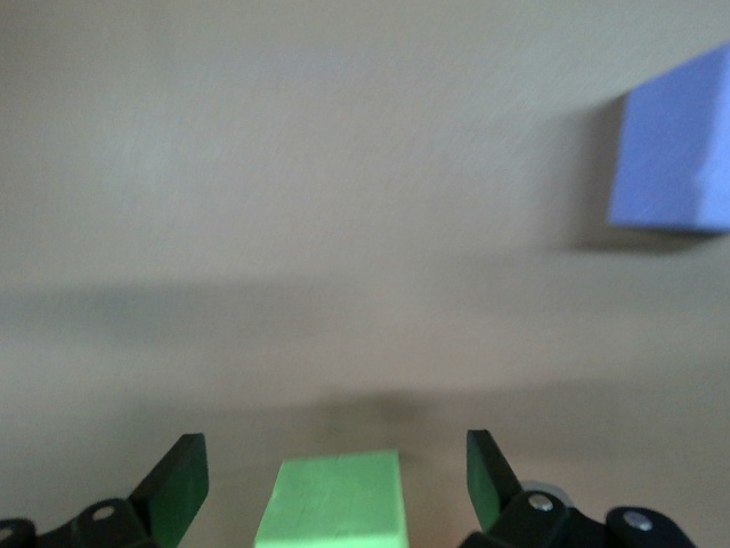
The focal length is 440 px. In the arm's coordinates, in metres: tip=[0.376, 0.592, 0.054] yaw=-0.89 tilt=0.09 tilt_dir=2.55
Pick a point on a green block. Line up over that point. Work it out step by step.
Green block: pixel (334, 500)
Going straight down, the gripper lands at: (354, 379)
Gap right in the image ≈ -0.002 m
Gap up in the image ≈ -0.023 m
Image right, in the arm's axes = (cos(yaw), sin(yaw)) = (cos(-0.89), sin(-0.89)) = (0.629, -0.777)
Image up, in the arm's axes = (-sin(yaw), cos(yaw)) = (0.777, 0.629)
Move = gap right · image right + gap up · image up = -0.002 · (0.629, -0.777) + (-0.023) · (0.777, 0.629) = (-0.019, -0.013) m
New position = tip + move = (0.376, 0.592) + (-0.019, -0.013) = (0.357, 0.579) m
Length of the move = √((-0.019)² + (-0.013)²) = 0.023 m
Already lined up (within 0.02 m)? 0.023 ≥ 0.02, so no
